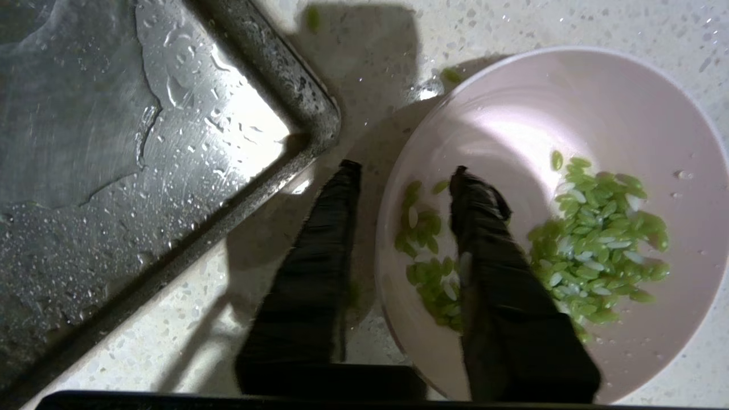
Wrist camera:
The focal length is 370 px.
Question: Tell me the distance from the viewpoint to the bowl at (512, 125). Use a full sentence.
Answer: The bowl at (512, 125) lies at roughly 0.157 meters from the camera.

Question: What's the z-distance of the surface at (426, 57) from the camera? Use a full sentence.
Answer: The picture puts the surface at (426, 57) at a depth of 0.162 meters.

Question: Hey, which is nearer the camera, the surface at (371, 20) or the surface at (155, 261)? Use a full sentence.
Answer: Between the surface at (155, 261) and the surface at (371, 20), the nearer to the camera turns out to be the surface at (371, 20).

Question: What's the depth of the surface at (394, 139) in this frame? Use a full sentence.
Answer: The range from the camera to the surface at (394, 139) is 0.165 meters.

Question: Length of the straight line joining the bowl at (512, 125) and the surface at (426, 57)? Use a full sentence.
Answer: The straight-line distance between the bowl at (512, 125) and the surface at (426, 57) is 0.048 meters.

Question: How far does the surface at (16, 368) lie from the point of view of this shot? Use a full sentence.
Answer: The surface at (16, 368) has a depth from the camera of 0.361 meters.

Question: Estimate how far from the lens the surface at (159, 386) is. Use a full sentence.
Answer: The distance from the camera to the surface at (159, 386) is 0.166 meters.

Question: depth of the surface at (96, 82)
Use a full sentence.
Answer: The depth of the surface at (96, 82) is 0.329 meters.

